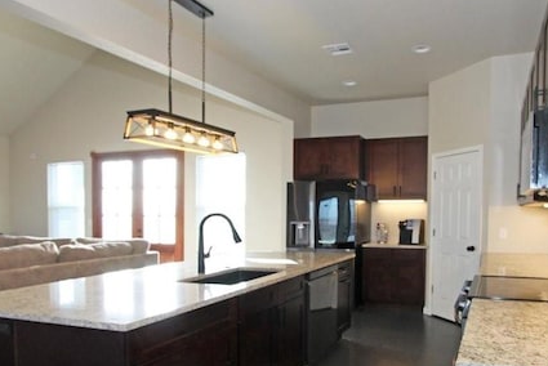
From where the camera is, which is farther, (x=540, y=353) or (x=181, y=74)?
(x=181, y=74)

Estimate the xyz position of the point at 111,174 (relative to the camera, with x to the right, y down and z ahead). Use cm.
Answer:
(-286, -14, 823)

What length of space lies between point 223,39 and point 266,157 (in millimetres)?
2625

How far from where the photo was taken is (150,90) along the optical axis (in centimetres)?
780

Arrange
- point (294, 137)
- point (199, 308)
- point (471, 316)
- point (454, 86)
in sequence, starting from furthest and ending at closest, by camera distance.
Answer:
point (294, 137) → point (454, 86) → point (199, 308) → point (471, 316)

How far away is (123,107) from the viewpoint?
8069 millimetres

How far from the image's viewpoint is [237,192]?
23.3 ft

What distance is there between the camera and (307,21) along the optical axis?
403cm

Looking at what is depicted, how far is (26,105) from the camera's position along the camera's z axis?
28.6 ft

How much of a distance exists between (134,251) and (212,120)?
2727 mm

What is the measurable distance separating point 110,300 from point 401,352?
299 cm

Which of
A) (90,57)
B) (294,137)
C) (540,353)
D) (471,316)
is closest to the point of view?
(540,353)

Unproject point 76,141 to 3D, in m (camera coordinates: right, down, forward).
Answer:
(-3.59, -0.75, 8.55)

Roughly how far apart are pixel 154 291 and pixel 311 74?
376 cm

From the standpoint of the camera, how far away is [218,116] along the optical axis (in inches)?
288

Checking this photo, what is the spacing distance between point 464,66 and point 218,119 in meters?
3.64

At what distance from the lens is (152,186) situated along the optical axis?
7.83 meters

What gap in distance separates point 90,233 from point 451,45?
6583mm

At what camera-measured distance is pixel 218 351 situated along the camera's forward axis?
2557 millimetres

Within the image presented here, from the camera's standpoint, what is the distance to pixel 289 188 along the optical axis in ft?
21.6

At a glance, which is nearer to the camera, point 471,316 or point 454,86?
point 471,316

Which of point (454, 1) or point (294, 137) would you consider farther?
point (294, 137)

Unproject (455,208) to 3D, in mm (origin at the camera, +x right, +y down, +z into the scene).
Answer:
(2137, 301, 5434)
